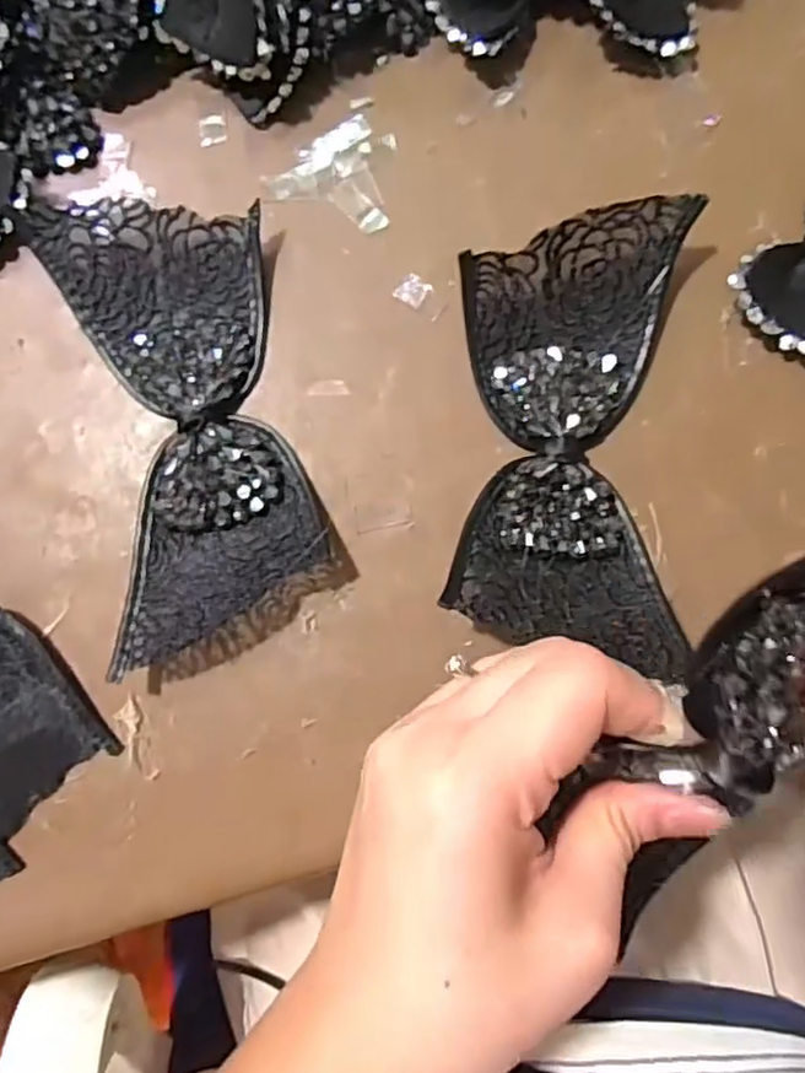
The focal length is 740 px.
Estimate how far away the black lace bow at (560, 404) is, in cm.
30.6
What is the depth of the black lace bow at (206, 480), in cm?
31.7
